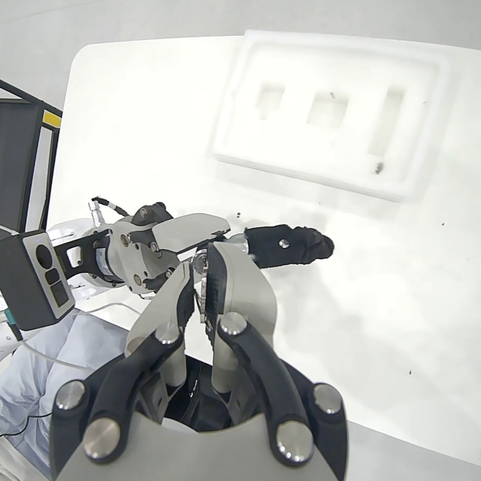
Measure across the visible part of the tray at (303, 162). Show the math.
Real size ≈ 32.0 cm
Opposite edges: (228, 80), (437, 128)
Apparent size = √((437 − 228)² + (128 − 80)²) = 214 px
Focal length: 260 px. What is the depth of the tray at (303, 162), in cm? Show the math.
Depth = focal length × real size ÷ apparent size = 260 × 32.0 ÷ 214 = 38.9 cm
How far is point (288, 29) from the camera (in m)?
1.010
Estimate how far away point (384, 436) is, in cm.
92.5
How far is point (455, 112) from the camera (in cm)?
33.4
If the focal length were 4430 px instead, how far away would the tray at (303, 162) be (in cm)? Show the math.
Depth = focal length × real size ÷ apparent size = 4430 × 32.0 ÷ 214 = 662.4 cm
